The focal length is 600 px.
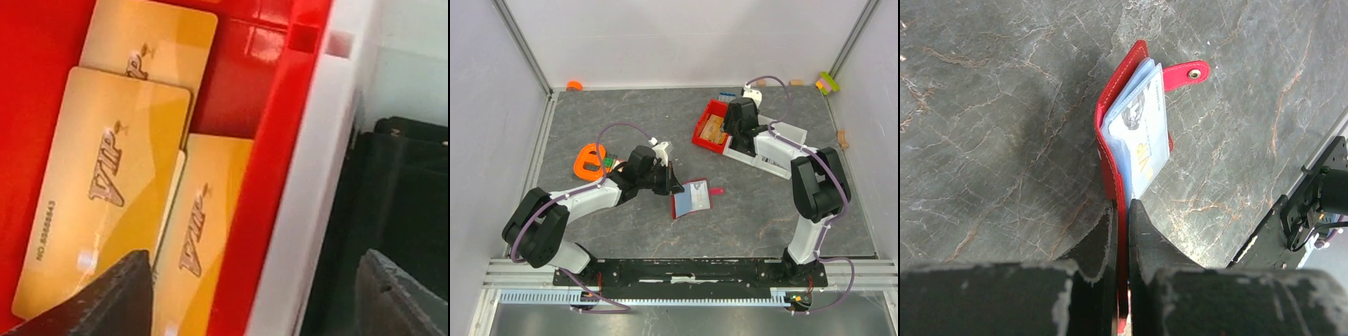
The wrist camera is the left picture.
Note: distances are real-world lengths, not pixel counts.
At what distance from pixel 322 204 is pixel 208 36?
108 mm

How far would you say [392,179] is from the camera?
8.51 inches

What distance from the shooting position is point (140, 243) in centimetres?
23.7

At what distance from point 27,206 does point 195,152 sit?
73 mm

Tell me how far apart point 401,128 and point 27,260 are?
0.158 metres

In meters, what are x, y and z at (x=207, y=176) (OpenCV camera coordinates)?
(-0.006, 0.004, 0.224)

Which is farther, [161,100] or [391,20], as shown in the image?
[161,100]

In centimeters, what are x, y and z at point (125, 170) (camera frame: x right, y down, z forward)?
(-3.9, 0.1, 24.1)

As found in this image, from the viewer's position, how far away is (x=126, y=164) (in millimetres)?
241

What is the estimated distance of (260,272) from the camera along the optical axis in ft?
0.513

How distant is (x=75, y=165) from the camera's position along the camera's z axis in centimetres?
24.7

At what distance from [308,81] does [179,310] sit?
0.336 feet

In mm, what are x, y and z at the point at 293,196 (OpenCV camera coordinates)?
(18, 8, 156)

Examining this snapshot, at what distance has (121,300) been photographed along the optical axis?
0.110 m

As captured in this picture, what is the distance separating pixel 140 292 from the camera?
12.5 cm

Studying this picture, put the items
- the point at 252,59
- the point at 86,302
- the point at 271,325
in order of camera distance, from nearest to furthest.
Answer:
the point at 86,302 < the point at 271,325 < the point at 252,59

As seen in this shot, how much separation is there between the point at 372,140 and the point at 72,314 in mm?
148

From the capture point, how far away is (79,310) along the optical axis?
10.4 centimetres

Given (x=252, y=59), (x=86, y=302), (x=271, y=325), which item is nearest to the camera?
(x=86, y=302)

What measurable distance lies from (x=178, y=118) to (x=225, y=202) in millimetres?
44

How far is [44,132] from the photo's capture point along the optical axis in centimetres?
24.6

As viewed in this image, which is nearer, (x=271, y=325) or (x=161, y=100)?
(x=271, y=325)

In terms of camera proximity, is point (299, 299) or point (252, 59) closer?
point (299, 299)
